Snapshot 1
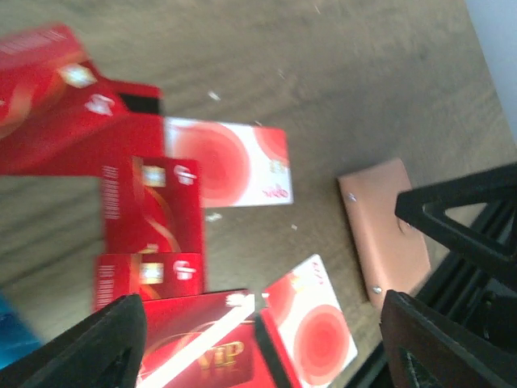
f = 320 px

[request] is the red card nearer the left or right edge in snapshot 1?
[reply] Left
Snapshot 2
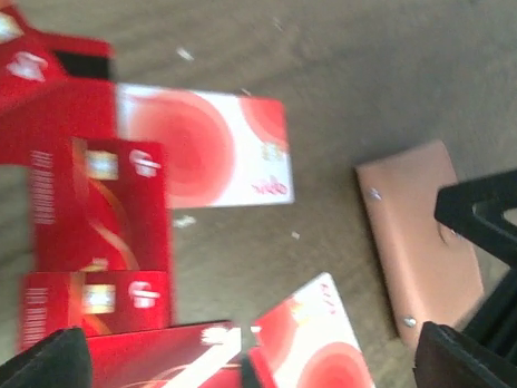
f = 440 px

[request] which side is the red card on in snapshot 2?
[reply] Left
